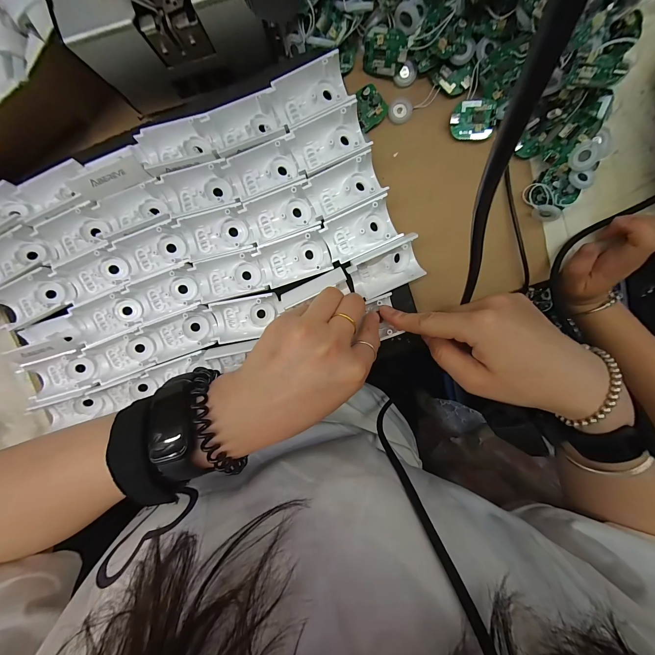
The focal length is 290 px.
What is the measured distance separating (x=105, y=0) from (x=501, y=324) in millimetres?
309

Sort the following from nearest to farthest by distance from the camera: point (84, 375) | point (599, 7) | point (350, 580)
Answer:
point (350, 580)
point (599, 7)
point (84, 375)

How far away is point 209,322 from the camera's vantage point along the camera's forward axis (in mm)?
251

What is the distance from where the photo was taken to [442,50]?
0.718ft

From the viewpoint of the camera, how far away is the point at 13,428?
30.7 centimetres

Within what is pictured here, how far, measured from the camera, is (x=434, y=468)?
0.44 meters

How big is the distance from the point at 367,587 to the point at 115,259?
0.30 m

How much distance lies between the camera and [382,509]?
18.4 centimetres

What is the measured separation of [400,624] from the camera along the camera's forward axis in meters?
0.14

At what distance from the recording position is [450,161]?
0.25 m

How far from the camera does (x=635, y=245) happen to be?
0.722 feet

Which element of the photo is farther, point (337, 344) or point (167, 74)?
point (167, 74)

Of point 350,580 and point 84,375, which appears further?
point 84,375

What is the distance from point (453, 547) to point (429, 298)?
186 mm

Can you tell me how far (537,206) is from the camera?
0.24 m

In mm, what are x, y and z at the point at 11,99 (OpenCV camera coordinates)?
(-218, -157, 198)

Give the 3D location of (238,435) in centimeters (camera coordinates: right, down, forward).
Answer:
(-5.3, 6.4, 17.0)

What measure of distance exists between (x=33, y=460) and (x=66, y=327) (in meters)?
0.12

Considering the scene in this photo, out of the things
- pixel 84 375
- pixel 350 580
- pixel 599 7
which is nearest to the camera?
pixel 350 580

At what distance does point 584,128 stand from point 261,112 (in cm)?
24.4

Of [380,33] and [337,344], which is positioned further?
[380,33]

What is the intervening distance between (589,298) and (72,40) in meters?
0.43

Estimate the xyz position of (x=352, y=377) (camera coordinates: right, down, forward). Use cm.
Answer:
(1.4, 2.9, 16.5)
